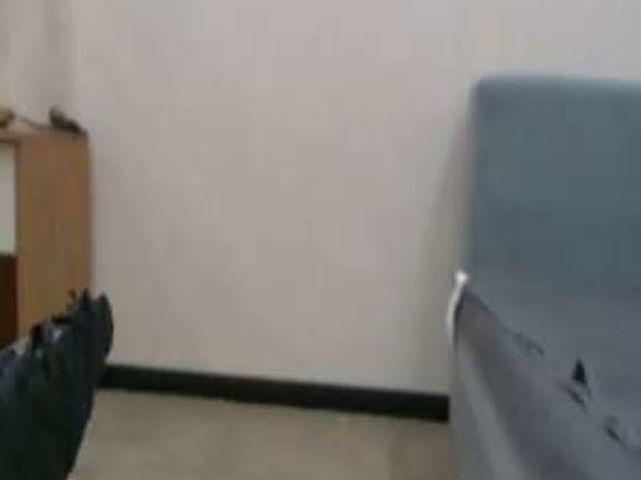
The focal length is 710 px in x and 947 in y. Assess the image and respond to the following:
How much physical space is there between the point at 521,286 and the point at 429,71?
508 mm

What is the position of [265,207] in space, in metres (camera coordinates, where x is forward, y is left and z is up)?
(1.589, 0.122, 0.052)

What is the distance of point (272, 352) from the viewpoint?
1610mm

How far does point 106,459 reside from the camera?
1.301m

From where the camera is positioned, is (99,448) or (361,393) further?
(361,393)

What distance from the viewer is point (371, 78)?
1552mm

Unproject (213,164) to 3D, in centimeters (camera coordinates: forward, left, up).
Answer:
(159.2, 23.7, 12.4)

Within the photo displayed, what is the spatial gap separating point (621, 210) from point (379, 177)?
50.4cm

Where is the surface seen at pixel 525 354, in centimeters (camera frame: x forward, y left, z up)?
(75.7, -22.5, -9.5)

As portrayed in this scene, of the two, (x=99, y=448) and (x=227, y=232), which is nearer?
(x=99, y=448)

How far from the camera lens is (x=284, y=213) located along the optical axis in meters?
1.587

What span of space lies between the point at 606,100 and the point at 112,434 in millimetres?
1089

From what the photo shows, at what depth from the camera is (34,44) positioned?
63.28 inches

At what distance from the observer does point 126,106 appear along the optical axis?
1598 mm

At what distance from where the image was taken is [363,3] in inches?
60.67

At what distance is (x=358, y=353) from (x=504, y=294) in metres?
0.570

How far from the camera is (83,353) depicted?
10.9cm

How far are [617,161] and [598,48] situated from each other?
246mm

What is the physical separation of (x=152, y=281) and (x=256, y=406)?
1.052 feet

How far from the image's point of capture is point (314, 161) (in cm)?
157.4
